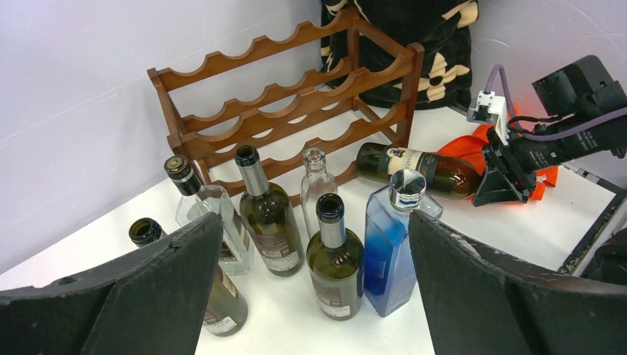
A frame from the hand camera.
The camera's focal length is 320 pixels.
If a portrait-mode effect kept the foreground crisp and blurred the background, which of the dark open-mouthed bottle at [453, 179] or the blue bottle at [401, 197] would end up blurrier?
The dark open-mouthed bottle.

To check whether a tray fits between them, you run a ruler from the dark open-mouthed bottle at [453, 179] toward the green wine bottle at [333, 247]. Which way in the picture does it point, right or left?
Left.

After swapping the dark open-mouthed bottle at [453, 179] with the green wine bottle at [333, 247], is the green wine bottle at [333, 247] on the right or left side of the dark open-mouthed bottle at [453, 179], as seen by the camera?
Right.

With two side-by-side cameras at this spot, which would have the bigger pixel offset between views: the blue bottle at [401, 197] or the dark open-mouthed bottle at [453, 179]?
The blue bottle.

